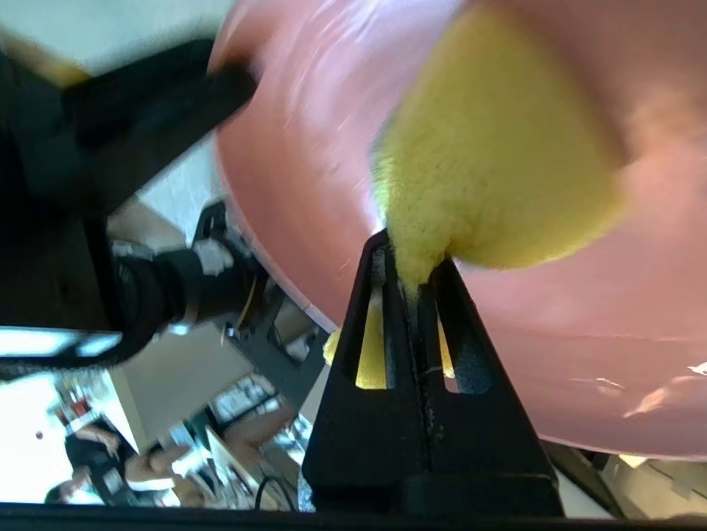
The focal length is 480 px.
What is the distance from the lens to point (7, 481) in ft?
9.75

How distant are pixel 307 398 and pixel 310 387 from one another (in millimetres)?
13

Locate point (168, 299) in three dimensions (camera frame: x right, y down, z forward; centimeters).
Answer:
(-17.0, 3.1, 43.6)

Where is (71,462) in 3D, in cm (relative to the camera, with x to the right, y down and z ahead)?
(-185.8, 129.4, 312.0)

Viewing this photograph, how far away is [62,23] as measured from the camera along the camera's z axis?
550mm

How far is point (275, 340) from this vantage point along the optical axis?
20.03 inches

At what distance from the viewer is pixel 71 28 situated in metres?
0.54

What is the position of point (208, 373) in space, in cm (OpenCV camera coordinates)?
(-53.3, 39.5, 173.7)

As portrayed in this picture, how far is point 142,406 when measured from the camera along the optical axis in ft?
5.04

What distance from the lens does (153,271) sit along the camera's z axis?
0.43 meters

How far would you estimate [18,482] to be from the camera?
3014mm

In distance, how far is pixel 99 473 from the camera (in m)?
3.08

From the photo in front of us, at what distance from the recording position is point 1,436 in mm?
2901
